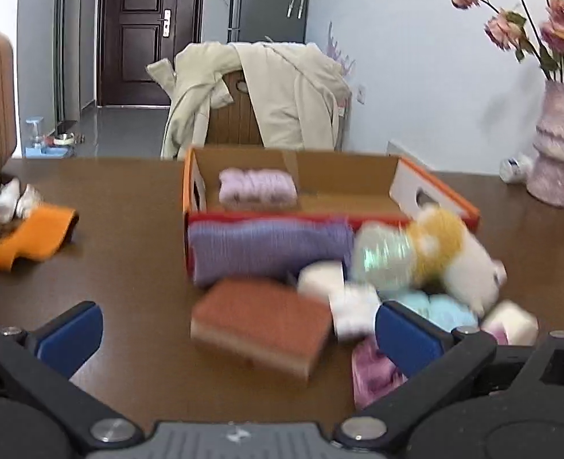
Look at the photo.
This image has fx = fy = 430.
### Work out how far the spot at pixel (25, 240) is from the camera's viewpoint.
0.399 m, roughly.

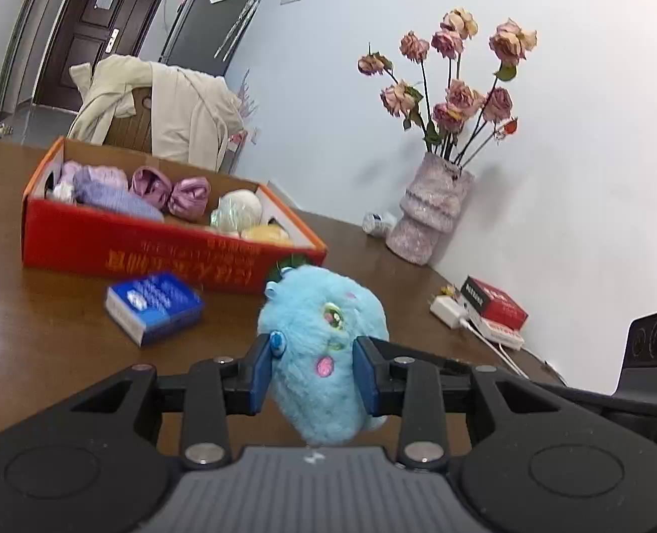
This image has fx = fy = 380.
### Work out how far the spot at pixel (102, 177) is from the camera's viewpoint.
0.405 m, roughly.

